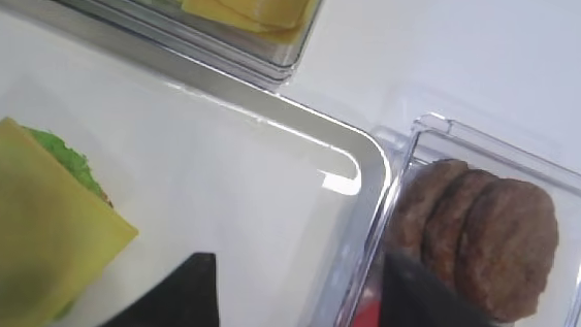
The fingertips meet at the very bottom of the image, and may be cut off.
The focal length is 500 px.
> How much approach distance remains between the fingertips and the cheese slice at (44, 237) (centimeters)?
13.7 cm
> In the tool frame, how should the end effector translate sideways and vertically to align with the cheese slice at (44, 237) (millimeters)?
133 mm to the left / 47 mm down
